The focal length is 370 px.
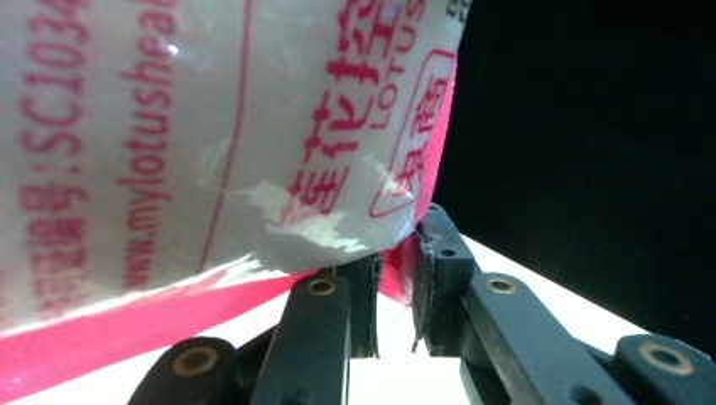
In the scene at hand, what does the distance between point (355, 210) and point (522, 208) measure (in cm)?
31.1

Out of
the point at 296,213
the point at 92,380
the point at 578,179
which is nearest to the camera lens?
the point at 296,213

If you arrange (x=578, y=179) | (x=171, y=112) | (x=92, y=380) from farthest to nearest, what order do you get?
(x=578, y=179), (x=92, y=380), (x=171, y=112)

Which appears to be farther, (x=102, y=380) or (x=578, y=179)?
(x=578, y=179)

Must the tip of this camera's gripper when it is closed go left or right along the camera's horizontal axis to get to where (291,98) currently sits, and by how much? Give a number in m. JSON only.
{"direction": "left", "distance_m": 0.020}

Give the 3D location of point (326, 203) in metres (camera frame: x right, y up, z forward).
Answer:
(-0.006, 0.000, 0.069)

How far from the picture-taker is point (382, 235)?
82 millimetres

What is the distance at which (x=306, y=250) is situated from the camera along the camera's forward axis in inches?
2.90

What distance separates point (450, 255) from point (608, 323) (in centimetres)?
24.9

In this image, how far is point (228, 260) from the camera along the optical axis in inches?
2.60

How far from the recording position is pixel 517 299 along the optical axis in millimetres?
69

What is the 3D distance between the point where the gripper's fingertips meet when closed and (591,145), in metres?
0.267

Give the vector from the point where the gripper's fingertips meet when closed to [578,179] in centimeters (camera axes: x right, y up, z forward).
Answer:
(17.9, 2.5, 19.8)

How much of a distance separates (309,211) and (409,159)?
0.076ft

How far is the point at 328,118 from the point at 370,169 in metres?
0.015

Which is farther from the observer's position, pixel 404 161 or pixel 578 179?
pixel 578 179

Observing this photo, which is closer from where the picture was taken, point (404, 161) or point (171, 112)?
point (171, 112)

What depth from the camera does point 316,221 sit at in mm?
70

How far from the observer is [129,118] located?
4.4 centimetres

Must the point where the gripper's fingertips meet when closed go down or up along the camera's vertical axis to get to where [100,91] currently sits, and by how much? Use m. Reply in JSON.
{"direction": "up", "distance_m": 0.019}

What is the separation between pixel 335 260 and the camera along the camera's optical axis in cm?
8.0

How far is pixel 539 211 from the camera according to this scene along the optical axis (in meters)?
0.334

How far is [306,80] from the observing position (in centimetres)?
5.4

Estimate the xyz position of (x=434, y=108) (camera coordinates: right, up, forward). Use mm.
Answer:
(16, 18, 72)

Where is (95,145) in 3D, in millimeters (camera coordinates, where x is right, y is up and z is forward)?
(-32, 7, 44)

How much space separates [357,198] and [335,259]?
16mm
